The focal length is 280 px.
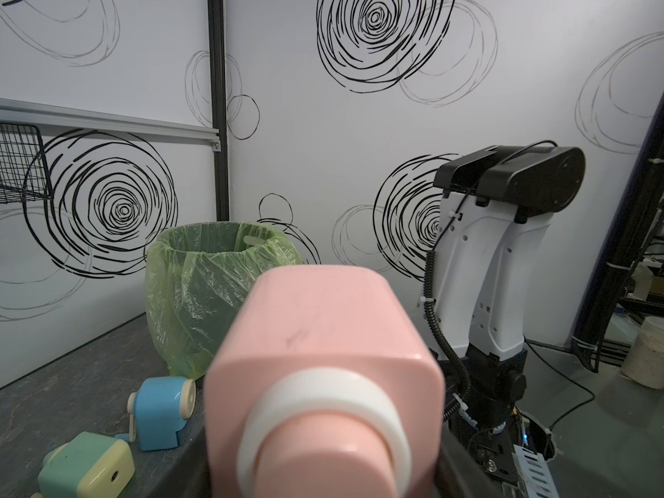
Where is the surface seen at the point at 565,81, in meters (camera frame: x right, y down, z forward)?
(0.466, -0.313, 0.581)

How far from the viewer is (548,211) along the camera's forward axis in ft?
0.987

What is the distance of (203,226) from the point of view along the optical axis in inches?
21.39

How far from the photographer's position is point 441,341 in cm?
32.8

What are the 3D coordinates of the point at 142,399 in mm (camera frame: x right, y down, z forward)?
(-255, 188, 358)

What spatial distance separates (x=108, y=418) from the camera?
412mm

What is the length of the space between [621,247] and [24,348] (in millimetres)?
1184

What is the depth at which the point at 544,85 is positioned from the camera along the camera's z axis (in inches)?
23.35

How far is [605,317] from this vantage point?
2.068 feet

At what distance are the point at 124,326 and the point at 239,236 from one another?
1.146 feet

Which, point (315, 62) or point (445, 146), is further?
point (315, 62)

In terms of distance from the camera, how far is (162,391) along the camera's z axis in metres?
0.369

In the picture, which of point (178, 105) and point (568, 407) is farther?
point (178, 105)

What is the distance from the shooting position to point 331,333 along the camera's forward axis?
0.235ft

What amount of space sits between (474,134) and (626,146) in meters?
0.273

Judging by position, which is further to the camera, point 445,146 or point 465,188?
point 445,146

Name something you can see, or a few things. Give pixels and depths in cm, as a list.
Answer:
- green-bagged bin (201, 302): 37.0 cm
- pink pencil sharpener (321, 345): 6.7 cm

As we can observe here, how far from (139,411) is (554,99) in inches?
35.17
